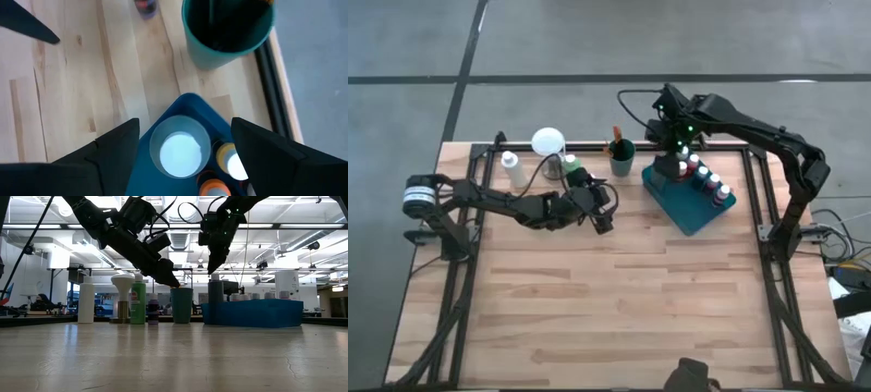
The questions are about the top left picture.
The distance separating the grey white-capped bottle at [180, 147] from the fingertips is 0.6 in.
